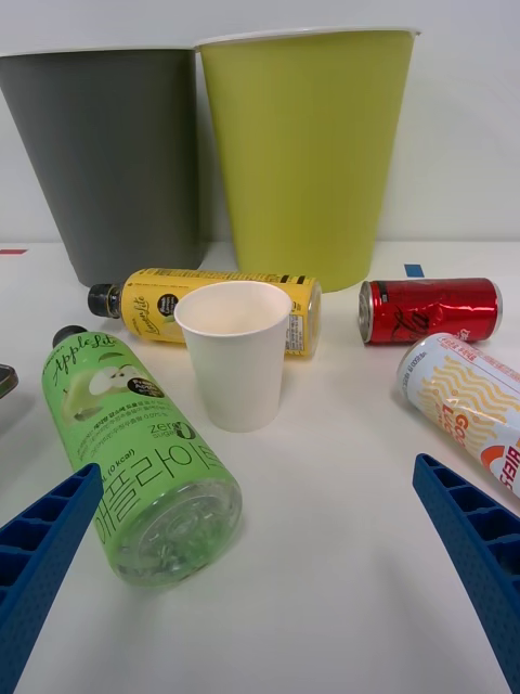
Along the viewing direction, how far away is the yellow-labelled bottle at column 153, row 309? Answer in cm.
The depth is 35.0 cm.

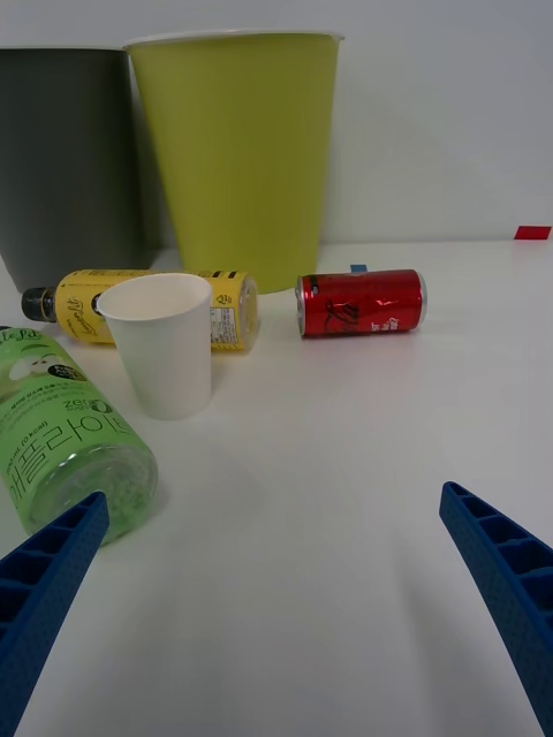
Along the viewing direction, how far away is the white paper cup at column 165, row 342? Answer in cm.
The depth is 26.7 cm.

